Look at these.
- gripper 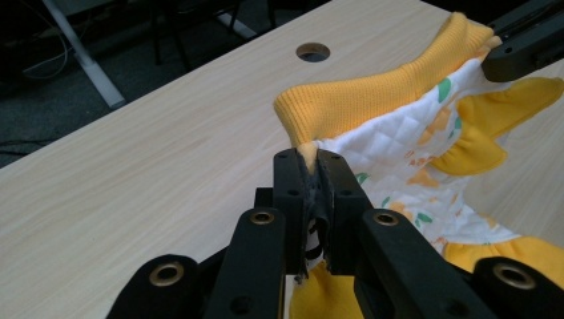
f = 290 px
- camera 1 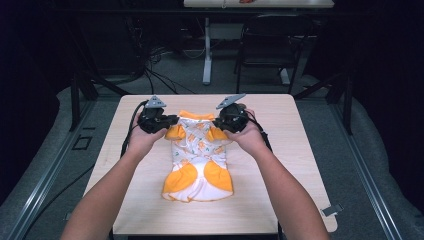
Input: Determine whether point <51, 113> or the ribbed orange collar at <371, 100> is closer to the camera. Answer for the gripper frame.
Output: The ribbed orange collar at <371, 100> sits closer.
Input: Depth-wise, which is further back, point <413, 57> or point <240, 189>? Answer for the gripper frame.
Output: Point <413, 57>, by depth.
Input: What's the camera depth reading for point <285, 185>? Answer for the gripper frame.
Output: Point <285, 185> sits about 83mm away.
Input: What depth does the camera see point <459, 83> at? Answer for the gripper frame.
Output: Estimated at 145mm.
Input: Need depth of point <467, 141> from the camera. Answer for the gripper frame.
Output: About 173mm from the camera.
